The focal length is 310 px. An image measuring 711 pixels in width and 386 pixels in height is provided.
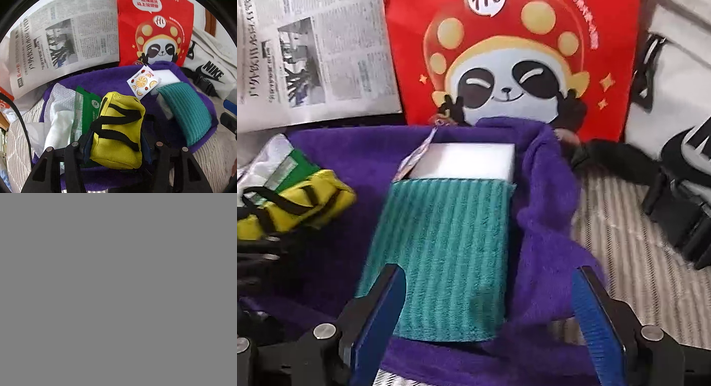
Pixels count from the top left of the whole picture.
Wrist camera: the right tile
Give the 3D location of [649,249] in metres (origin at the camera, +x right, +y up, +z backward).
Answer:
(0.132, -0.043, -0.206)

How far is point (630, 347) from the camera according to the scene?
0.067 m

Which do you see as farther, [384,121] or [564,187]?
[384,121]

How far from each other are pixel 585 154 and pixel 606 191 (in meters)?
0.039

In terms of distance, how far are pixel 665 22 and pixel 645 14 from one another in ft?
0.064

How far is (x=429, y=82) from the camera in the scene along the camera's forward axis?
0.943 feet

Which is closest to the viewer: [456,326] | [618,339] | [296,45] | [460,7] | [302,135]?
[618,339]

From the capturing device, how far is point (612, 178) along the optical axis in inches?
10.63

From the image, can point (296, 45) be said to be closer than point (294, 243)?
No

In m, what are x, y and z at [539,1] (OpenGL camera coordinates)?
(0.051, 0.155, -0.213)

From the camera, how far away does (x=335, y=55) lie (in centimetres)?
28.9

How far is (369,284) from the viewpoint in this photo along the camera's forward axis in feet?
0.551

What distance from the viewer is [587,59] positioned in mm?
232

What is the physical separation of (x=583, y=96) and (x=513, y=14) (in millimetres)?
94

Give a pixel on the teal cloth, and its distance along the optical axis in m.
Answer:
[446,246], 0.179 m

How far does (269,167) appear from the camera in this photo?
27.2 cm

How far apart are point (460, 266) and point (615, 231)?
13.1 cm

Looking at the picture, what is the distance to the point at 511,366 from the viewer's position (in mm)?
127
